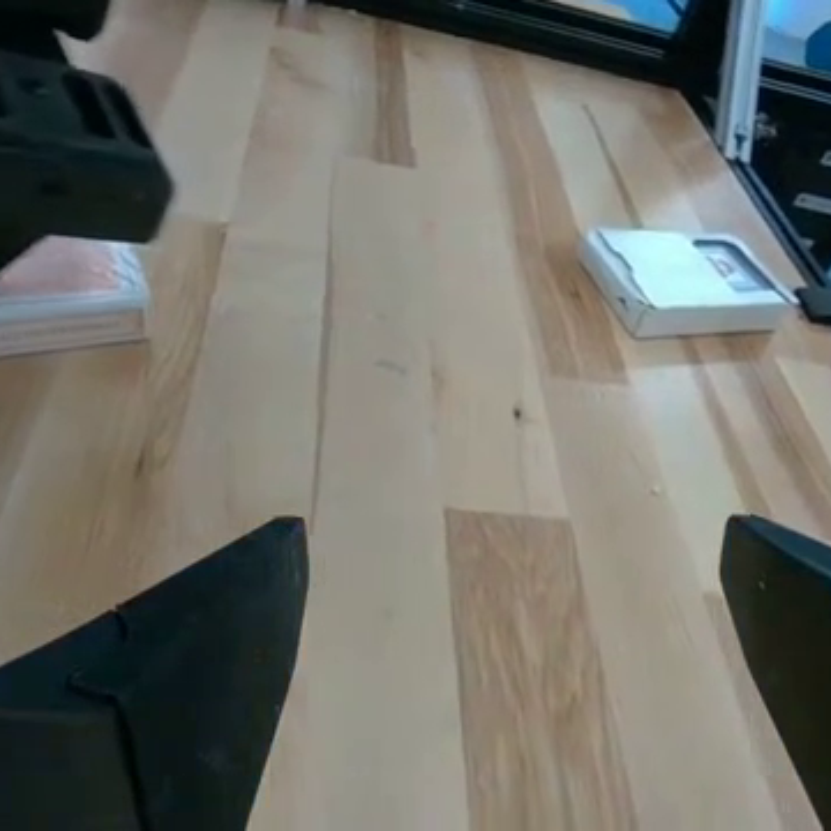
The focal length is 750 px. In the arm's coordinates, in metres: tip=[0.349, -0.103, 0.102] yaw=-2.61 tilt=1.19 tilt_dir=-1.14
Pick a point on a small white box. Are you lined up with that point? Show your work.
Small white box: at (689, 285)
Where the gripper would land if lowered straight down: (393, 825)
Offset right in the image ~ 0.119 m
Offset up in the image ~ 0.241 m
Image right, in the arm's axes = (cos(yaw), sin(yaw)) = (cos(-2.61), sin(-2.61)) = (-0.862, -0.507)
Image up, in the arm's axes = (-sin(yaw), cos(yaw)) = (0.507, -0.862)
Move = offset right * image right + offset up * image up = 0.119 * (-0.862, -0.507) + 0.241 * (0.507, -0.862) = (0.020, -0.268) m
Goal = tip + move = (0.349, -0.103) + (0.020, -0.268) = (0.369, -0.371) m
Distance to move = sqrt(0.020**2 + (-0.268)**2) = 0.269 m
Lined up (within 0.02 m)? 0.269 >= 0.02, so no
